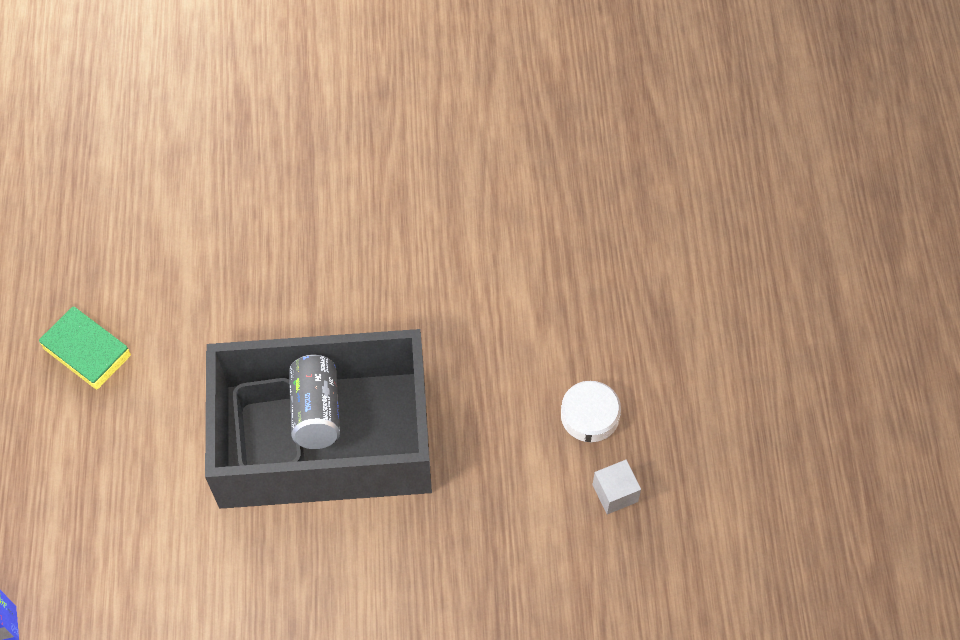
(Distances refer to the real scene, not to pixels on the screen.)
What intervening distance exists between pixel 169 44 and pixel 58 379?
0.625 metres

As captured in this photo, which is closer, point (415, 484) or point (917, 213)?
point (415, 484)

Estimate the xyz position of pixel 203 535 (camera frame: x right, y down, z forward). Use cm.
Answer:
(-38.6, 30.1, 207.4)

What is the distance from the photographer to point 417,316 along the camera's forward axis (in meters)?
2.233

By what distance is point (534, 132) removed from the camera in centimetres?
238.7

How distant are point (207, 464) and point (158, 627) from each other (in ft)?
0.768

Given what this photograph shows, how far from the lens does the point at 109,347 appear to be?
7.151ft

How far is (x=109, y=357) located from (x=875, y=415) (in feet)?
3.668

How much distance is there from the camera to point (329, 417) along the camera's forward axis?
6.618ft

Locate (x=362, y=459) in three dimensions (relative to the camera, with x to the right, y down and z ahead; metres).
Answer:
(-0.158, 0.187, 1.997)

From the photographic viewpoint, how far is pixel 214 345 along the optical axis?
2.077m

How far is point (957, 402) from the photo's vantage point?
216.4 cm

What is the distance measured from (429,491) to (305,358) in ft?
0.839

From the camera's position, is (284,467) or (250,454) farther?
(250,454)

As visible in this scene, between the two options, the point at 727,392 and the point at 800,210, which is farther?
the point at 800,210

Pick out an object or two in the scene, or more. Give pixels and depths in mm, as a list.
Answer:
- block (616, 487): 2053 mm
- can (590, 411): 2121 mm

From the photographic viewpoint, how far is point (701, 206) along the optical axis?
2321mm

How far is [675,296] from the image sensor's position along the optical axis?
2247mm
